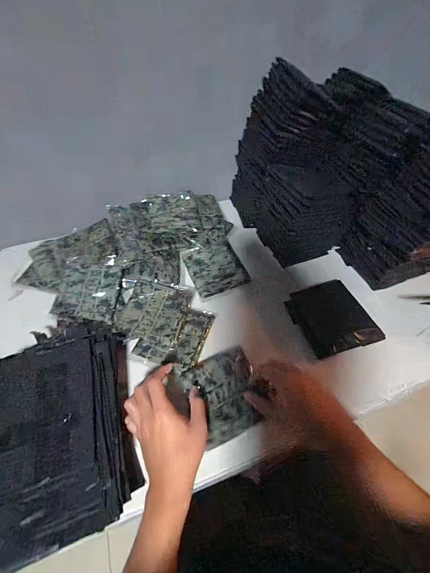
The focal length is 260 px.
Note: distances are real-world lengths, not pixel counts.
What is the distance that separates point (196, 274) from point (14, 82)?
0.44 metres

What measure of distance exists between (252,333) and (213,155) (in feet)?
1.52

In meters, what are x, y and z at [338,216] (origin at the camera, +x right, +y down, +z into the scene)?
(0.275, -0.157, 0.583)

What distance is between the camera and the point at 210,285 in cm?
56.9

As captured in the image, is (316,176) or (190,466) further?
(316,176)

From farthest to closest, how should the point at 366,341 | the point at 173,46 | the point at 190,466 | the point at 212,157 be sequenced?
the point at 212,157 → the point at 173,46 → the point at 366,341 → the point at 190,466

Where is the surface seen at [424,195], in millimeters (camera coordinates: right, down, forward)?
(357, -155, 446)

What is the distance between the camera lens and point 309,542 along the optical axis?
0.34 meters

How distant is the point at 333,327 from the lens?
1.600ft

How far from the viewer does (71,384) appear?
1.293 ft

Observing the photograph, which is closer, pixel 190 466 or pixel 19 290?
pixel 190 466

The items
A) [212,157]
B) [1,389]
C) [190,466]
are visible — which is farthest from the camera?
[212,157]

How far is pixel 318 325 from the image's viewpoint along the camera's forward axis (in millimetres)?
498

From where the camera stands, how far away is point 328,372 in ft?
1.51

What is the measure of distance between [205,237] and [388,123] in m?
0.41

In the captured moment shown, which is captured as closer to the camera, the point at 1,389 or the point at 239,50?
the point at 1,389

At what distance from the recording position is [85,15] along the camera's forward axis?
45.1 cm

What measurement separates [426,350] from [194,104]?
2.306 feet

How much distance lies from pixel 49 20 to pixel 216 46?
0.31 metres

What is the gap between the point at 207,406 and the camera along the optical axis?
0.42 metres

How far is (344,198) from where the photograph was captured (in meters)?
0.56

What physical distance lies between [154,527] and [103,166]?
63.5 cm

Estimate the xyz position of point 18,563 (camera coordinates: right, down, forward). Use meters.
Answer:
(-0.221, 0.312, 0.294)
